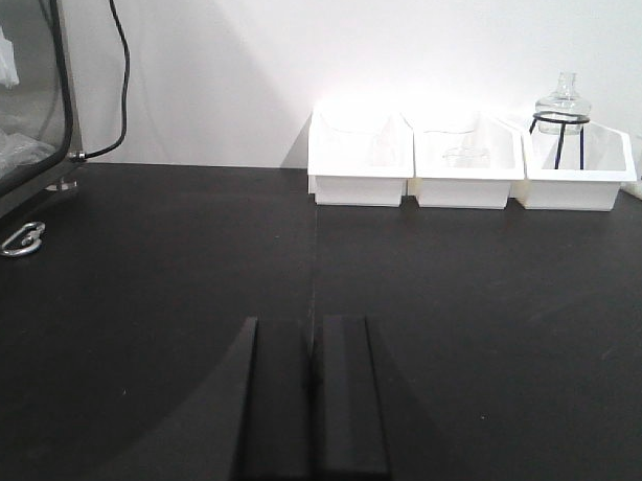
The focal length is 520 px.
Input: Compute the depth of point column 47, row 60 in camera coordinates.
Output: 727 mm
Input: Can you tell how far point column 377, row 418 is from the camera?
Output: 83 mm
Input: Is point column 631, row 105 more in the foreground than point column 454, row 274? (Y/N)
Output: N
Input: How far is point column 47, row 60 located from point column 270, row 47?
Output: 343 mm
